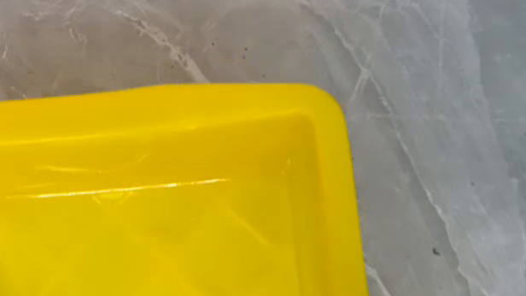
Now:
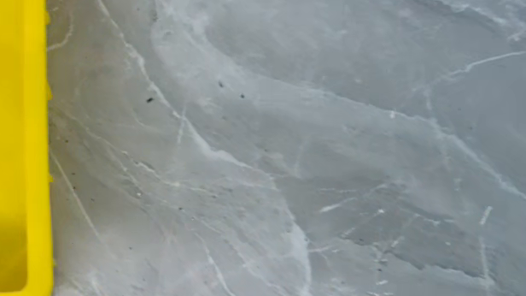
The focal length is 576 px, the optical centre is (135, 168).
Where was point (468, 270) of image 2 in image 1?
out of view
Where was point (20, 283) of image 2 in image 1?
out of view
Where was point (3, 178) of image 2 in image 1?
out of view
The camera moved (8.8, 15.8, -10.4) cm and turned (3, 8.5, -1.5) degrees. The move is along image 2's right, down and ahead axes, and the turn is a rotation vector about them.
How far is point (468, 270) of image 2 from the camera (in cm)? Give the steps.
Match in image 1: out of view, so can't triangulate
Estimated depth ≈ 30.6 cm
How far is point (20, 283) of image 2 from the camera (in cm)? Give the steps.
Match in image 1: out of view, so can't triangulate
Estimated depth ≈ 29.6 cm
